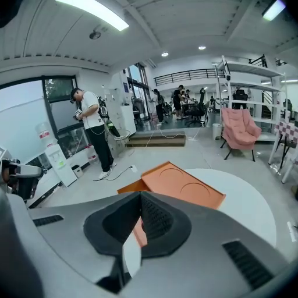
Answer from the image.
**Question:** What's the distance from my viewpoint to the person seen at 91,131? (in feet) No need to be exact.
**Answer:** 4 ft

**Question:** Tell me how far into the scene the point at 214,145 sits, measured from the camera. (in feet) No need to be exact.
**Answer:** 6 ft

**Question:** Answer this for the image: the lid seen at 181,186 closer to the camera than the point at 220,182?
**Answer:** Yep

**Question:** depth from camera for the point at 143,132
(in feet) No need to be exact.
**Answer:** 11 ft

